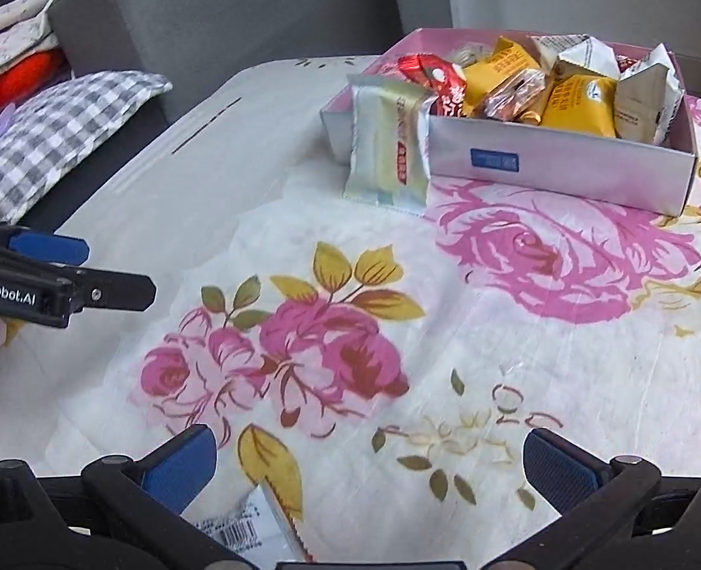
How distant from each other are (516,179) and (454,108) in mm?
62

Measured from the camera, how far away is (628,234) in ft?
0.816

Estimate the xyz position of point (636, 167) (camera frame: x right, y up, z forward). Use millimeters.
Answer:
(165, 71, 242)

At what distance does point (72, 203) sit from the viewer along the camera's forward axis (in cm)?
46.6

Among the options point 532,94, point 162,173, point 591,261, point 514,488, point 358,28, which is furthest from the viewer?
point 358,28

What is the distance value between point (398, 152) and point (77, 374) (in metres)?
0.244

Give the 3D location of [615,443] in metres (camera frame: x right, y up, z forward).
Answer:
(0.108, -0.064, 0.170)

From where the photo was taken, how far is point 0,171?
1.314 feet

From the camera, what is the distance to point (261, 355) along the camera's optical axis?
24.7 cm

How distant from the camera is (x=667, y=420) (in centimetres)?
17.0

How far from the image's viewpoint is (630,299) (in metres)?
0.218

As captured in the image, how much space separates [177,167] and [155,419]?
270 millimetres

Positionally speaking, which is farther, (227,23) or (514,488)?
(227,23)

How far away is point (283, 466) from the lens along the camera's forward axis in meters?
0.198

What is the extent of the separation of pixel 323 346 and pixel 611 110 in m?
0.247

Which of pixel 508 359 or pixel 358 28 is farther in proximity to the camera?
pixel 358 28

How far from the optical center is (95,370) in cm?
26.4

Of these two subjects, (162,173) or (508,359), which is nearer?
(508,359)

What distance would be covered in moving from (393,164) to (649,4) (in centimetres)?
111.0

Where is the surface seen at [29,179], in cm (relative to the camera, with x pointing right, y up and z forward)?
(-33.2, 11.3, 41.4)

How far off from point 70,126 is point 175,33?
21.7cm

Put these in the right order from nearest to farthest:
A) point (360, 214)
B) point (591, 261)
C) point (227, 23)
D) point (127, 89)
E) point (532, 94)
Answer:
point (591, 261) → point (532, 94) → point (360, 214) → point (127, 89) → point (227, 23)

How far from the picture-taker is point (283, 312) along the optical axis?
0.871 ft
